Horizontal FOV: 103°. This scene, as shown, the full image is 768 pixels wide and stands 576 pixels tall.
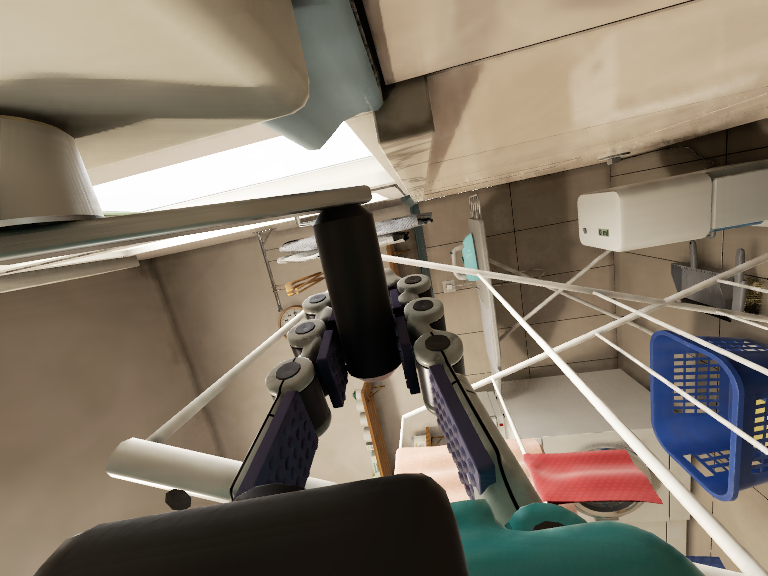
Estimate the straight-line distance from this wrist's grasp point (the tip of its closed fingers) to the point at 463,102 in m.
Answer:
0.18

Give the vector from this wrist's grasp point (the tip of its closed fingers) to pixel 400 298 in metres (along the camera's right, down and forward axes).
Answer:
(0.013, -0.004, -0.025)

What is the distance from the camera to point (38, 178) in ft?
0.20

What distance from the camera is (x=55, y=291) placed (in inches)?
67.97

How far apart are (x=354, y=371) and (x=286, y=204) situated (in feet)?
0.20

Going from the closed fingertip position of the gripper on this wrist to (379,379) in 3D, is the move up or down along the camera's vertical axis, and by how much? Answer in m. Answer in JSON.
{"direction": "down", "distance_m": 0.026}

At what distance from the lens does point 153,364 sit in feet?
7.32

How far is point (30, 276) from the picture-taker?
1.02 metres

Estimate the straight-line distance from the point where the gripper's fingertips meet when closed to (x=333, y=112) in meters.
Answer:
0.11

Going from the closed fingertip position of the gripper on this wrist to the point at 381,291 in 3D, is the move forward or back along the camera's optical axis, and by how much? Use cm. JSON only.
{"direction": "back", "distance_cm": 4.2}

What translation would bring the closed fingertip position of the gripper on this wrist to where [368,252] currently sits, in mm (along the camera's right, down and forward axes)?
(1, -20, -46)

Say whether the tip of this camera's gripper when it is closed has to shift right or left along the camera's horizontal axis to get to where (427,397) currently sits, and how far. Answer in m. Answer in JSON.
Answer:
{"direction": "right", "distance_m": 0.020}

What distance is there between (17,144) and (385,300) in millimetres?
93

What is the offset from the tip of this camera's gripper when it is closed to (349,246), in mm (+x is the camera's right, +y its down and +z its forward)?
(-5, -21, -49)

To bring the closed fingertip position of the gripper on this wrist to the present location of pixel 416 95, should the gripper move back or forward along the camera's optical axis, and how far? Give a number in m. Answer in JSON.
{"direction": "forward", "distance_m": 0.027}

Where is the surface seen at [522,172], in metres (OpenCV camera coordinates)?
(0.548, -0.457, 1.204)

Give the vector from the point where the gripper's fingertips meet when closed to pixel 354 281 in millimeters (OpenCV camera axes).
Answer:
(-4, -10, -47)

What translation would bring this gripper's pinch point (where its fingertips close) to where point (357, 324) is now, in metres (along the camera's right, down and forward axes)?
(-0.003, 0.005, -0.043)

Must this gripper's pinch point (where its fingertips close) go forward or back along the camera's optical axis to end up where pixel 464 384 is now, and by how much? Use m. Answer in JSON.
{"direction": "back", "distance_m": 0.066}
